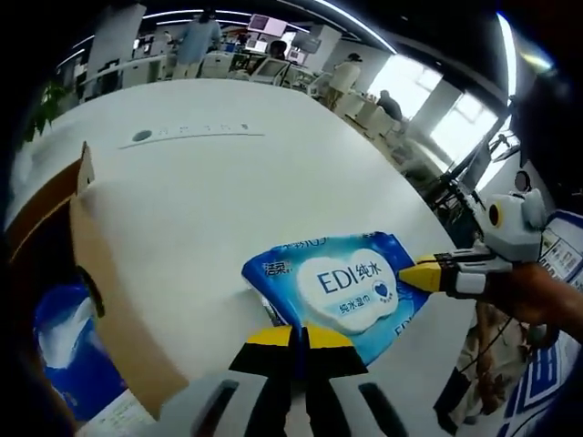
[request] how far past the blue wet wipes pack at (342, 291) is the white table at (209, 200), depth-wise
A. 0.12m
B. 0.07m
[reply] B. 0.07m
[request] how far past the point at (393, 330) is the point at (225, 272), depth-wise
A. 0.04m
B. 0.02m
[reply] A. 0.04m
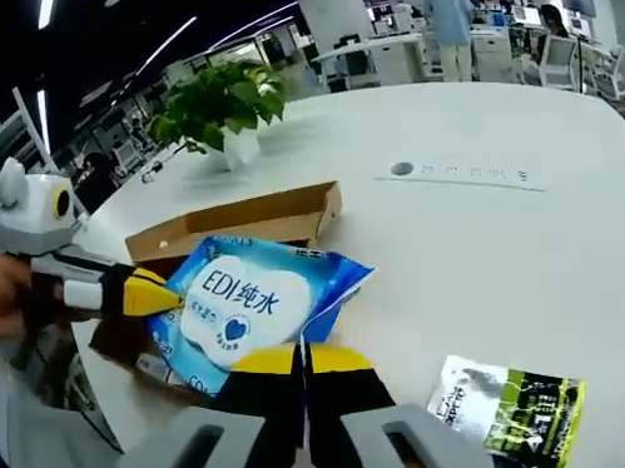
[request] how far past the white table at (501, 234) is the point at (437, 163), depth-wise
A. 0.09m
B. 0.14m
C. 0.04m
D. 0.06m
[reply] B. 0.14m
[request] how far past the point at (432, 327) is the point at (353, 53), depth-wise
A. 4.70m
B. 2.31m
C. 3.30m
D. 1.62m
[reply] C. 3.30m
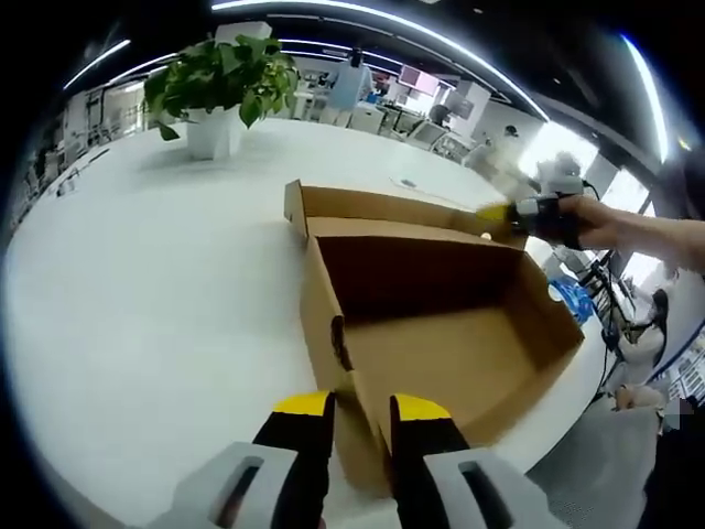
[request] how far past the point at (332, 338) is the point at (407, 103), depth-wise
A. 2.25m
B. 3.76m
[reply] A. 2.25m
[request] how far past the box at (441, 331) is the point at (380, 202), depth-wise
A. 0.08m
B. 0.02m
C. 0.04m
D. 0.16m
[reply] A. 0.08m
